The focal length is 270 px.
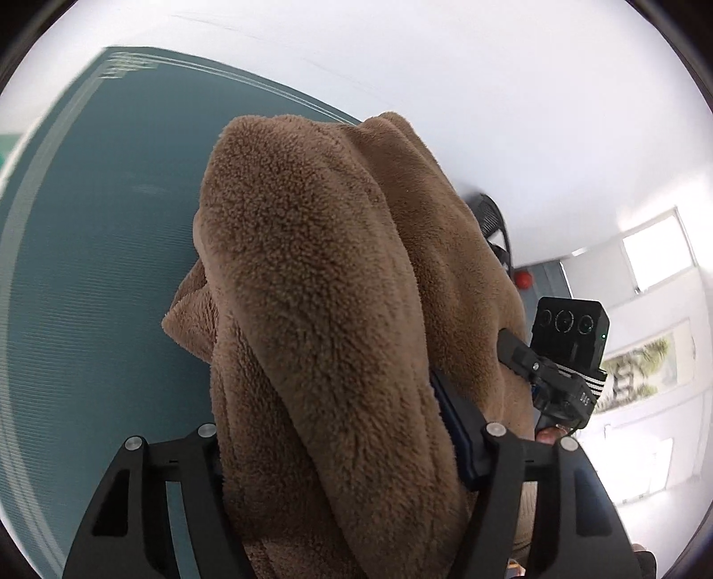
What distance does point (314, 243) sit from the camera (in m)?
0.07

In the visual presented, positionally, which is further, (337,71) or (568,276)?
(568,276)

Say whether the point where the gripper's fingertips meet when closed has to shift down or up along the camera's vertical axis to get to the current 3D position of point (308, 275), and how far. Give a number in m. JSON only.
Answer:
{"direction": "up", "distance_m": 0.042}

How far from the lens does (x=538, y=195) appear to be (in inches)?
34.26

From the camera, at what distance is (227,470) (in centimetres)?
6.6

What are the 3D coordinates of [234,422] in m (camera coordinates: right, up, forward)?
(-0.035, -0.035, 0.070)

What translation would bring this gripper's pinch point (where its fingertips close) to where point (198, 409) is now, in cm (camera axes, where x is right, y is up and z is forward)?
(-10.4, -3.8, 2.4)

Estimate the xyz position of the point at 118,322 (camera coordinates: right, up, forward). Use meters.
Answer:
(-0.156, -0.013, 0.133)

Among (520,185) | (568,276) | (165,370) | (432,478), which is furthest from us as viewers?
(568,276)

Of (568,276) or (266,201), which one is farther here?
(568,276)

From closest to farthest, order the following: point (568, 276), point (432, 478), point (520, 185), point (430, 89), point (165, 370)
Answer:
1. point (432, 478)
2. point (165, 370)
3. point (430, 89)
4. point (520, 185)
5. point (568, 276)

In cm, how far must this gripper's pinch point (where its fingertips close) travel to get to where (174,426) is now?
12.6

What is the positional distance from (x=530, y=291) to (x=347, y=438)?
8.944ft

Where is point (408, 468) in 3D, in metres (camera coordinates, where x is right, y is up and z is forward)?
(0.015, -0.045, 0.064)

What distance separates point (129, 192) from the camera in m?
0.15

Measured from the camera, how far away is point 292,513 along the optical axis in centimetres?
6.2

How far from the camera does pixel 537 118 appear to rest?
0.46 m

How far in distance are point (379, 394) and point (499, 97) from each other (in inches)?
25.92

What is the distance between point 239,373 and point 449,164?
0.78 meters

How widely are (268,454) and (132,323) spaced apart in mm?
148

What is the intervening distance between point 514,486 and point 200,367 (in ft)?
0.62

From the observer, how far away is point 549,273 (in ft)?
7.54

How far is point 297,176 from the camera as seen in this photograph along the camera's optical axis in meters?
0.08

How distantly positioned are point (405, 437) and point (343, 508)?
2.8cm

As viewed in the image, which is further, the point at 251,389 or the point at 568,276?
the point at 568,276

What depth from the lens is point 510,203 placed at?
0.92 meters

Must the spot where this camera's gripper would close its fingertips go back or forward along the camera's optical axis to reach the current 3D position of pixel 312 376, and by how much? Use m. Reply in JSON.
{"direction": "back", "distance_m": 0.063}
